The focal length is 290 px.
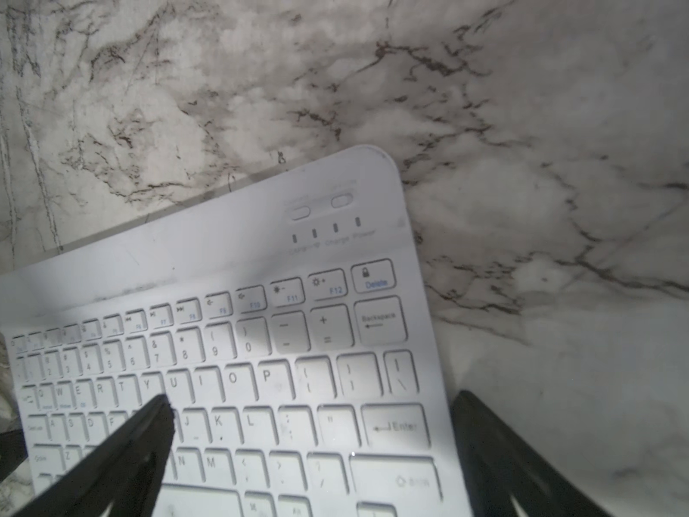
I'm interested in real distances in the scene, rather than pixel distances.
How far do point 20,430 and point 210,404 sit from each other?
0.470 feet

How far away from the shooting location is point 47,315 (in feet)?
0.443

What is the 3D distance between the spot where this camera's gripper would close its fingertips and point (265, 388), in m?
0.021

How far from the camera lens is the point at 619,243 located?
83mm

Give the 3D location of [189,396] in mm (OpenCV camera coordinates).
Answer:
(-65, 53, 114)

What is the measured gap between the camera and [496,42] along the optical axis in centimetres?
8.5

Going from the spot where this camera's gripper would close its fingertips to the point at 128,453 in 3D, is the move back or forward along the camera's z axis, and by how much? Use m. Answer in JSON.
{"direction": "back", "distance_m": 0.024}

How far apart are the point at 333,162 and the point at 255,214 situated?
34mm

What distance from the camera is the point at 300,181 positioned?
0.325 ft

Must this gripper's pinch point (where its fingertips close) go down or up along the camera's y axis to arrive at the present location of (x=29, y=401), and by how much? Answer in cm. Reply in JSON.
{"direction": "down", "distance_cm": 2.6}

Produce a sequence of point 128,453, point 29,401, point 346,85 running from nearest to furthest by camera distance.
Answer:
point 128,453 → point 346,85 → point 29,401

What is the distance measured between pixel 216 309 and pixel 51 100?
0.441 feet

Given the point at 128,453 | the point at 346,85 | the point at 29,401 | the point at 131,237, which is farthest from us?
the point at 29,401

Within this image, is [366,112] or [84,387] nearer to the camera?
[366,112]

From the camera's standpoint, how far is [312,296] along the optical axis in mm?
99

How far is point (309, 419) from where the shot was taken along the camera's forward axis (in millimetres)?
99

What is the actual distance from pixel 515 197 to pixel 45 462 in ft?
0.821

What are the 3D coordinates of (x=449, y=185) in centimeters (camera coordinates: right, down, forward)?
(3.0, -2.0, 9.0)

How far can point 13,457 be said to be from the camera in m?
0.147

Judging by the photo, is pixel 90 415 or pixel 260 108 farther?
pixel 90 415

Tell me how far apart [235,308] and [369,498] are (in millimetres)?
76

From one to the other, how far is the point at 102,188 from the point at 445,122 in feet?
0.481

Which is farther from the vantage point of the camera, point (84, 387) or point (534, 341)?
point (84, 387)

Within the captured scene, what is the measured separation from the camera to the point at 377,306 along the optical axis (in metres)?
0.095

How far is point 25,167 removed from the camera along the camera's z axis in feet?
0.440

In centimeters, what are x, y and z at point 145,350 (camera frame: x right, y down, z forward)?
(-8.9, 3.8, 11.9)

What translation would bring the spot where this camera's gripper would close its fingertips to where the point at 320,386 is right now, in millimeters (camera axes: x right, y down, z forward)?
(2, -9, 3)
